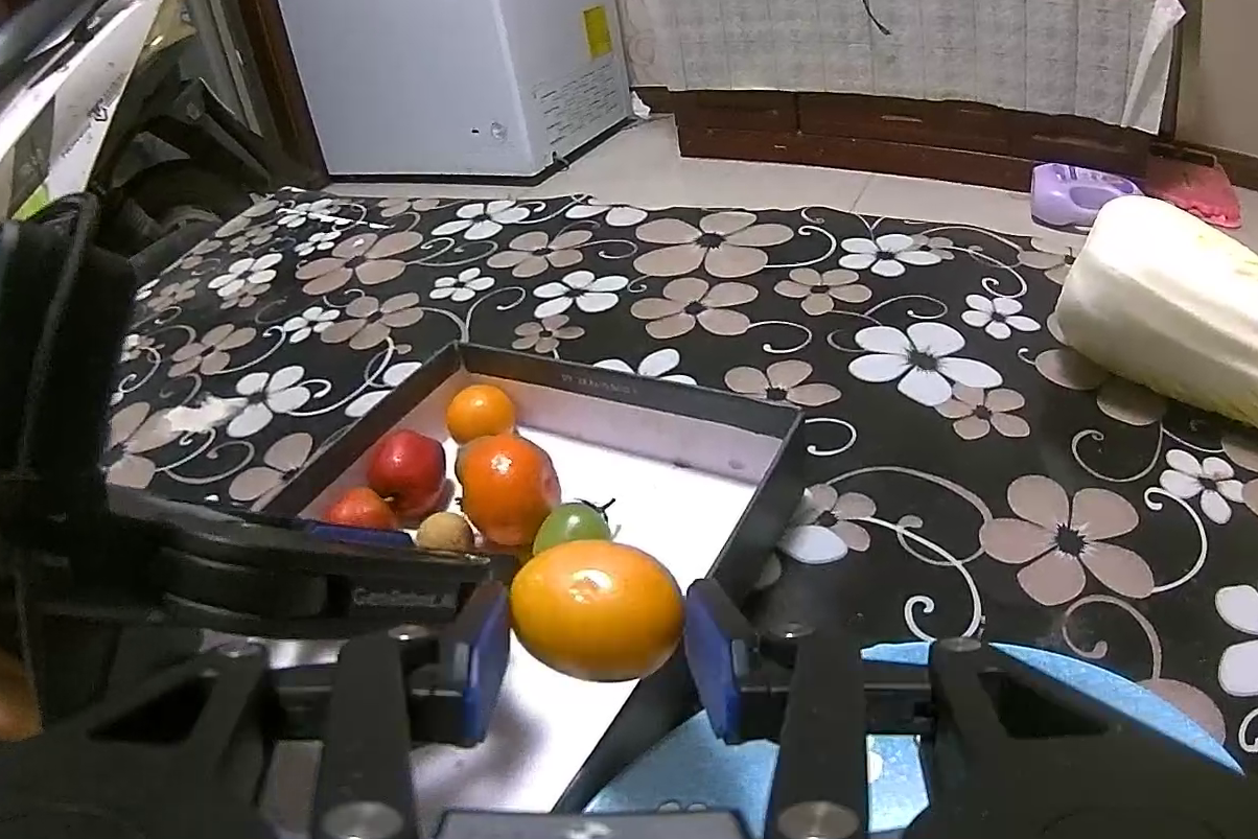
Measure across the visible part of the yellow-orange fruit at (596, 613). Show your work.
Physical size ≈ 2.8 cm
Endpoints: (596, 540), (596, 680)
Size in the image = 680 − 540 = 140 px
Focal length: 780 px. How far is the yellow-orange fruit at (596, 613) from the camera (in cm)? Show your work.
Depth = focal length × physical size / size in the image = 780 × 2.8 / 140 = 15.6 cm
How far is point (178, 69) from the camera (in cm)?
113.3
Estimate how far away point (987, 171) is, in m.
1.490
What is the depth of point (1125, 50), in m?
1.157
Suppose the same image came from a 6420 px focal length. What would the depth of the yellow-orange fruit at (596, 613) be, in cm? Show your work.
Depth = focal length × physical size / size in the image = 6420 × 2.8 / 140 = 128.4 cm
